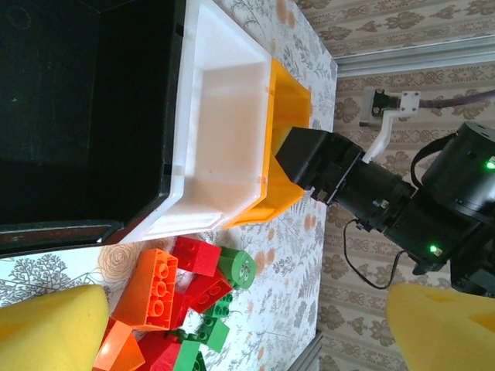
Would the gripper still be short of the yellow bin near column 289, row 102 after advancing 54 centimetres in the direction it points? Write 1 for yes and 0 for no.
0
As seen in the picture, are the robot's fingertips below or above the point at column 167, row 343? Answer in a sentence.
The robot's fingertips appear above the point at column 167, row 343 in the picture.
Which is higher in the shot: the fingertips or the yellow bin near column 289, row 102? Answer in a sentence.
In the shot, the yellow bin near column 289, row 102 appears higher than the fingertips.
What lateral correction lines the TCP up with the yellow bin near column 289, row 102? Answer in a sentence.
I'd say 4.9 centimetres right.
